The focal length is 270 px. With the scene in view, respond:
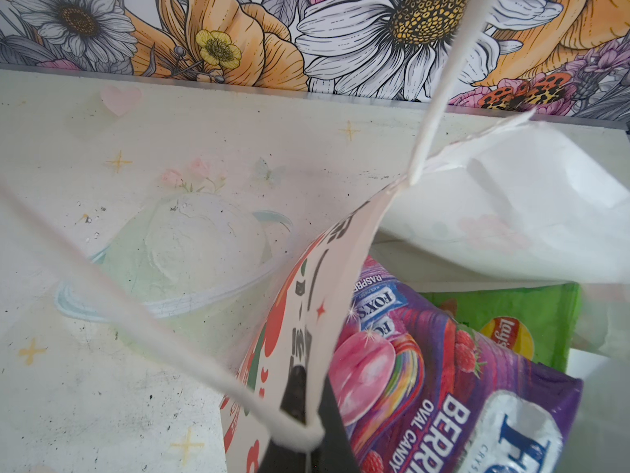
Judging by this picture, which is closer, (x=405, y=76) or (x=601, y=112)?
(x=405, y=76)

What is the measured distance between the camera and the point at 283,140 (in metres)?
0.405

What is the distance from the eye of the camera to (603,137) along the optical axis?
53.7 centimetres

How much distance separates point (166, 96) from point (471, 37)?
1.453 feet

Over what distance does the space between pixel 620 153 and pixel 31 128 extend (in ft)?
3.199

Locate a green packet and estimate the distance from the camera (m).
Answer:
(519, 312), 0.170 m

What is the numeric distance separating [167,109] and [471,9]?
42.5 centimetres

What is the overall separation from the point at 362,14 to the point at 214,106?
233mm

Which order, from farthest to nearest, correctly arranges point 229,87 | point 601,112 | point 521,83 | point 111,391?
1. point 601,112
2. point 521,83
3. point 229,87
4. point 111,391

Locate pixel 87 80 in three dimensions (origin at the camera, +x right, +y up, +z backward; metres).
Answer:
(-0.322, 0.206, -0.373)

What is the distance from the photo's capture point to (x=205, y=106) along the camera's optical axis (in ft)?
1.299

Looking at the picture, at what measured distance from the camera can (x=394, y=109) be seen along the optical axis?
0.460 metres

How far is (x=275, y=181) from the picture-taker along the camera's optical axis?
1.263 ft

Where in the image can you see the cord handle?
[148,324]

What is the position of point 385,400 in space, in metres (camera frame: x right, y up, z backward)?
(0.030, -0.067, -0.122)

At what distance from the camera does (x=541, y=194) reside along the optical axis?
0.369ft

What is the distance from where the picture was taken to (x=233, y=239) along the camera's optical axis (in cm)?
35.3

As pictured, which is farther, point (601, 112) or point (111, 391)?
point (601, 112)

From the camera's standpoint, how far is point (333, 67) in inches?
16.34
